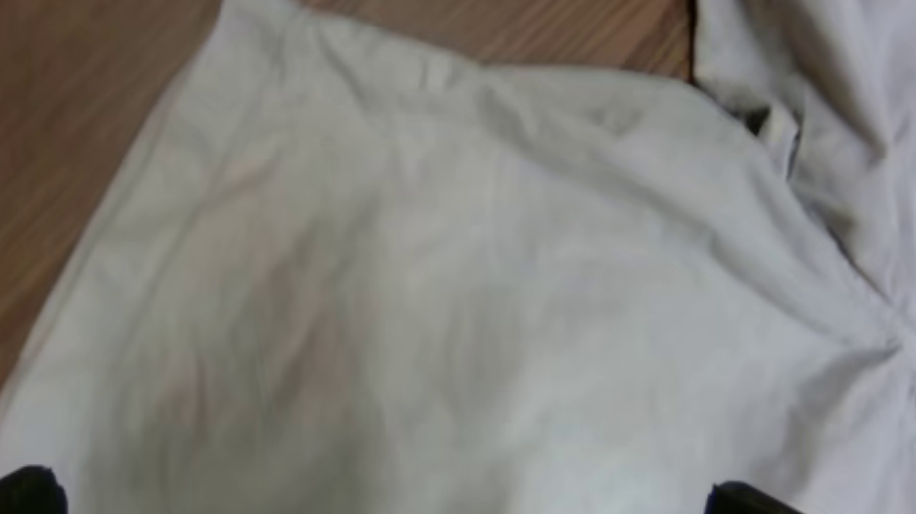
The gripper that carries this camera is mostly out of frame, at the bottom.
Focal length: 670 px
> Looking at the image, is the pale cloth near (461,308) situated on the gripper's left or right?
Right
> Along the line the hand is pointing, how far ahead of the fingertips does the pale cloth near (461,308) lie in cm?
16.9 centimetres
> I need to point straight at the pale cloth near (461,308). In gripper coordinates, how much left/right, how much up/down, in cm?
3.0 centimetres to the right, 6.3 centimetres down
